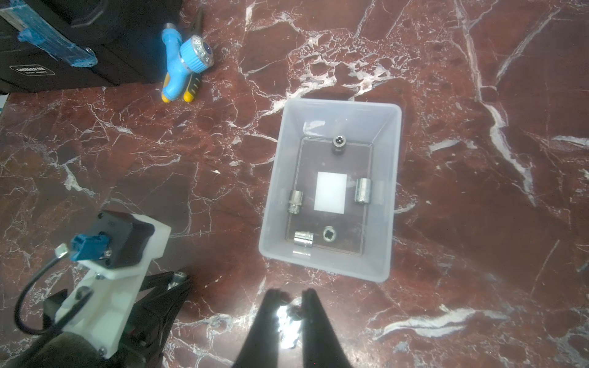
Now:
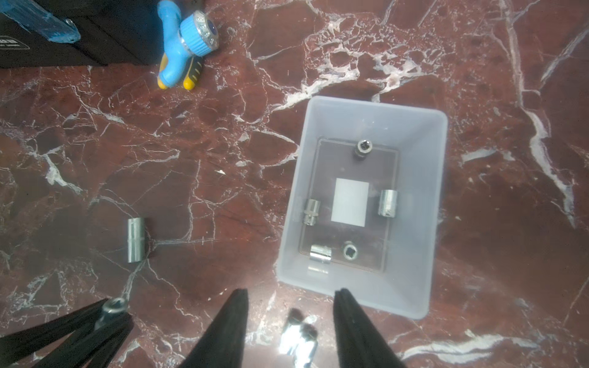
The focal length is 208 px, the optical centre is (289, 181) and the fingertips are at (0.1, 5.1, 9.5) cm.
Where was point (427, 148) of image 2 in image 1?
[388, 139]
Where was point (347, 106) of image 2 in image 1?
[319, 106]
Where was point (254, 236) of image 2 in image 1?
[246, 227]
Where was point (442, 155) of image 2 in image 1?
[398, 143]
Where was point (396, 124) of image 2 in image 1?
[363, 120]
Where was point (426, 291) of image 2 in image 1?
[387, 259]
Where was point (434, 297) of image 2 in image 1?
[409, 276]
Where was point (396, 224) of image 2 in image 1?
[371, 210]
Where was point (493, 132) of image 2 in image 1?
[456, 124]
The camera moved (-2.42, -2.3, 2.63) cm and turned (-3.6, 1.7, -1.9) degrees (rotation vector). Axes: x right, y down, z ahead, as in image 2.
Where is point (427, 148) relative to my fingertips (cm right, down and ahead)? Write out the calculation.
Same point in image 1: (388, 139)
Lens distortion: small
Corrected for the turn = (388, 139) rotated by (3.6, -1.7, 1.9) degrees = (383, 129)
Parallax in x = 383 - 427 = -44 px
Pixels from centre = 383 - 289 = 94 px
Depth = (focal length * move right - pixels from centre * move ahead) / parallax = (208 * (-2.42) - 94 * 2.63) / (-44) = (-503.36 - 247.22) / (-44) = -750.58 / (-44) = 17.1 cm
Right of the camera ≈ 11.4 cm
Down from the camera ≈ -2.5 cm
From the fingertips = (right, down, depth) - fingertips = (11.4, -2.5, 17.1) - (0.1, 5.1, 9.5) = (11.3, -7.6, 7.6) cm
Between the fingers? no
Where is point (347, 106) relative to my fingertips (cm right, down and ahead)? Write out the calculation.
Same point in image 1: (319, 106)
Lens distortion: small
Corrected for the turn = (319, 106) rotated by (3.6, -1.7, 1.9) degrees = (316, 92)
Parallax in x = 316 - 347 = -31 px
Pixels from centre = 316 - 289 = 27 px
Depth = (focal length * move right - pixels from centre * move ahead) / parallax = (208 * (-2.42) - 27 * 2.63) / (-31) = (-503.36 - 71.01) / (-31) = -574.37 / (-31) = 18.5 cm
Right of the camera ≈ 5.2 cm
Down from the camera ≈ -6.2 cm
From the fingertips = (right, down, depth) - fingertips = (5.2, -6.2, 18.5) - (0.1, 5.1, 9.5) = (5.1, -11.3, 9.0) cm
Between the fingers? no
